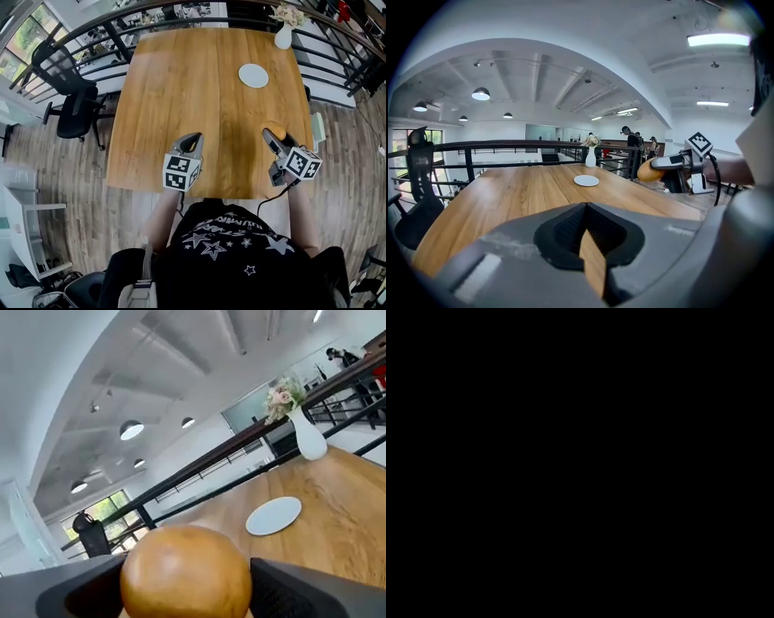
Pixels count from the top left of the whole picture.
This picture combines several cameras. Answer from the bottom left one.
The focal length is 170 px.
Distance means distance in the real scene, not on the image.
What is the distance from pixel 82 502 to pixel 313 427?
6.362 meters

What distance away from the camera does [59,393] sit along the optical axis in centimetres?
127.4

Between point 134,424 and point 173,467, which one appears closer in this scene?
point 134,424

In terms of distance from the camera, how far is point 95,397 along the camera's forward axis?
327.9 centimetres

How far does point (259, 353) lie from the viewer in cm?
498.8

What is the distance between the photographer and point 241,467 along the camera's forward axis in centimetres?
580.9

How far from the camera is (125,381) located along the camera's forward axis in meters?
3.807

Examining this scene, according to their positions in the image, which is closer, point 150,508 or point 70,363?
point 70,363

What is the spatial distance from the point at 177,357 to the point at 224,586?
16.262 feet

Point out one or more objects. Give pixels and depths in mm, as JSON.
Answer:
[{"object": "plate", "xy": [275, 516], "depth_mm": 396}, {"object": "round golden-brown bun", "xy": [187, 584], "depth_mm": 56}]

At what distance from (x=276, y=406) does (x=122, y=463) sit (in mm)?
6667

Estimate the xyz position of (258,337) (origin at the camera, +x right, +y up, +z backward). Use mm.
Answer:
(2175, 4211, -4657)

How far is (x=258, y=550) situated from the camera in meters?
0.324

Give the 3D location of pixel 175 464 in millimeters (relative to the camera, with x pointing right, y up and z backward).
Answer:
(-795, -45, -7419)

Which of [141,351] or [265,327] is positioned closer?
[141,351]

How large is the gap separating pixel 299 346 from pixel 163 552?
6.706 m

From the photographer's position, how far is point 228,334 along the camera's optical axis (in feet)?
12.962

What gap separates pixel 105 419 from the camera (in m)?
4.491
